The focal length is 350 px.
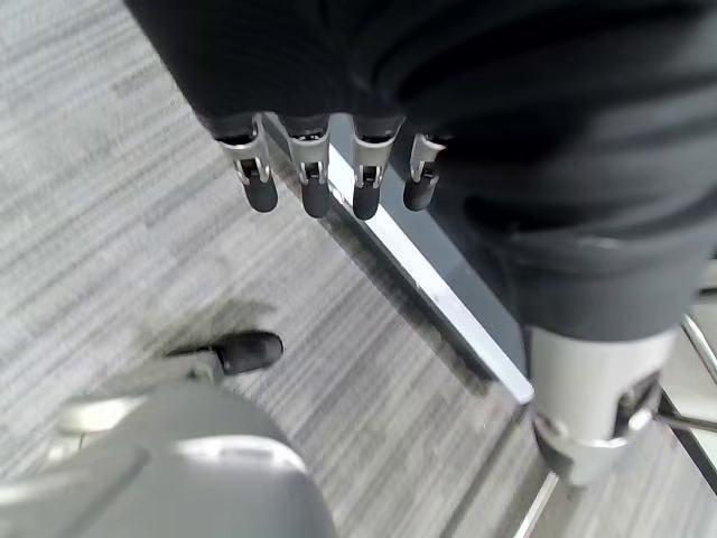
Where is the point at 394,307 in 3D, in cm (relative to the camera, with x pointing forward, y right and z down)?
(71.8, 6.0, 3.9)

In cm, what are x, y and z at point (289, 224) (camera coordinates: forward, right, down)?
(64.9, -14.2, -11.9)

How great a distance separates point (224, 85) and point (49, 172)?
0.641 m

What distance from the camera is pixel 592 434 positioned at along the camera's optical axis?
0.257ft

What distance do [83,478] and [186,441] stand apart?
38 millimetres

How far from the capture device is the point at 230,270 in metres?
0.601

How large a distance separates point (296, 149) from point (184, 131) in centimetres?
56.9

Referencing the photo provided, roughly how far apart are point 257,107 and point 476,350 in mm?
574

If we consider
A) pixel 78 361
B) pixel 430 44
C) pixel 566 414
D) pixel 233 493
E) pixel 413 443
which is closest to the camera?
pixel 430 44

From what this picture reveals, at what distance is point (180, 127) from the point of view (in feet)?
1.949

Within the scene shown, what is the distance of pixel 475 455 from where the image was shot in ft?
2.466

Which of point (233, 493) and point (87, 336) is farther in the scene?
point (87, 336)

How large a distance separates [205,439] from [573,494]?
0.986 meters

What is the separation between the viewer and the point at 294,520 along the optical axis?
15.0 cm

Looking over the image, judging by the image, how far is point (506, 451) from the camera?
786 mm

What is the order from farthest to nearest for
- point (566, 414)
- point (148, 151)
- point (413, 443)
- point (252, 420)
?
point (413, 443) → point (148, 151) → point (252, 420) → point (566, 414)

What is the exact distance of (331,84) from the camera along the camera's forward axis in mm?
70

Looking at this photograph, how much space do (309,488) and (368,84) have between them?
0.603 ft

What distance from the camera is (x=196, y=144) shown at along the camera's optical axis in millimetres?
601

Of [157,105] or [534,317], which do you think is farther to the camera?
[157,105]

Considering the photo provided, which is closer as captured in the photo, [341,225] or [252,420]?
[252,420]

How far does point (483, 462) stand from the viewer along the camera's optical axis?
2.484 feet

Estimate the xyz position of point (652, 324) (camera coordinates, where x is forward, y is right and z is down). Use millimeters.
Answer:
(56, 46, 6)
